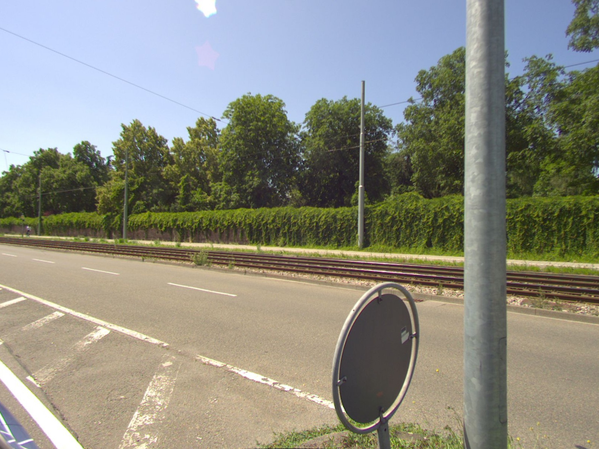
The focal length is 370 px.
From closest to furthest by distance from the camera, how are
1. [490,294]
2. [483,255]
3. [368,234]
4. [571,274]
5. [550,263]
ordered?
[490,294]
[571,274]
[550,263]
[483,255]
[368,234]

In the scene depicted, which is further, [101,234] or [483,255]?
[101,234]

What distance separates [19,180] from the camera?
257ft

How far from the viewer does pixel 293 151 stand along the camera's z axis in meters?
35.2

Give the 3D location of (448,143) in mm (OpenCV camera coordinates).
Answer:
(9870, -5221, 24962)

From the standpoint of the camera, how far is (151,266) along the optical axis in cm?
1557

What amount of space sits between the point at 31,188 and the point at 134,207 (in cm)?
4161

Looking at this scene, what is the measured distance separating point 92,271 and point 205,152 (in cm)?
3317

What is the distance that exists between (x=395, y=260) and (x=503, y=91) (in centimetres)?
1615

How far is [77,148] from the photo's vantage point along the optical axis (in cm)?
7190

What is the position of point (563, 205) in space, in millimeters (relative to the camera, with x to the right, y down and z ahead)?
(11942, -850, 17178)

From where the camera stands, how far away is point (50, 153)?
73581 millimetres

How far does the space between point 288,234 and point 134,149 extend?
3014 centimetres

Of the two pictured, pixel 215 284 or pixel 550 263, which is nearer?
pixel 215 284

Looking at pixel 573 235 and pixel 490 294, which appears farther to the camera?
pixel 573 235

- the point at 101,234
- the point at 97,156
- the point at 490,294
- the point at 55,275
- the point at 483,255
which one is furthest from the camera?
the point at 97,156

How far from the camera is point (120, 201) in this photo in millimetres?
44893

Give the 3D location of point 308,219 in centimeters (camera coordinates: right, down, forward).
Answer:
(63, -31, 2625)

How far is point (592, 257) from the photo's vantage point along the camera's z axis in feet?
53.7

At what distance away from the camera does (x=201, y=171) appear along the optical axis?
50349mm

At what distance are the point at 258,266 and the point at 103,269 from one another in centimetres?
617

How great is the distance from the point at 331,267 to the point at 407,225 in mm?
7828

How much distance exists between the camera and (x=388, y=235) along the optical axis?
2254 cm
